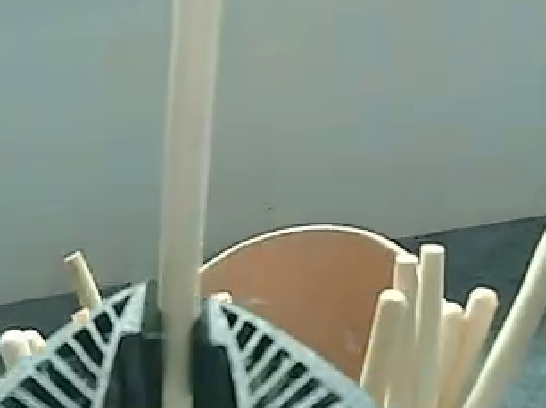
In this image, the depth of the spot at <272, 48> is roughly 45.3 centimetres.
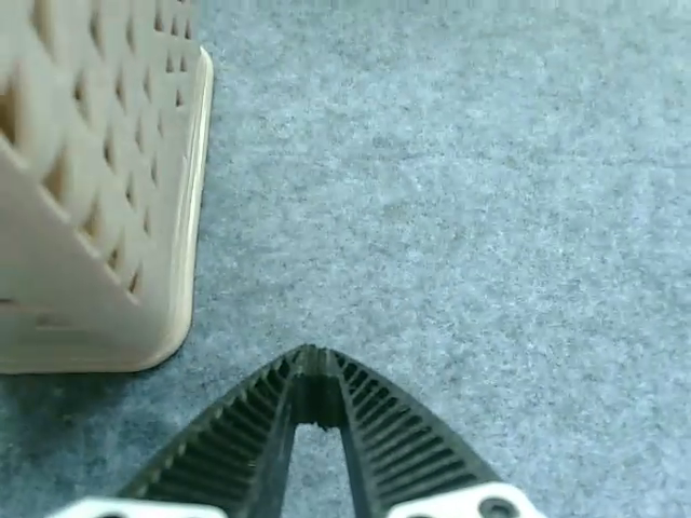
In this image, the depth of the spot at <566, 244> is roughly 19.3 centimetres.
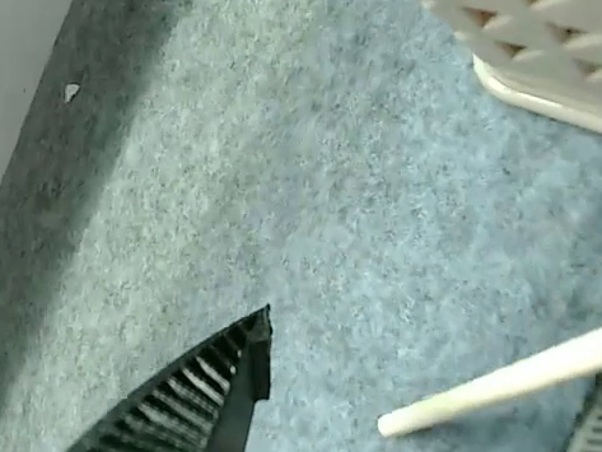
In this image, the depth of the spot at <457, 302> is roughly 14.4 centimetres.
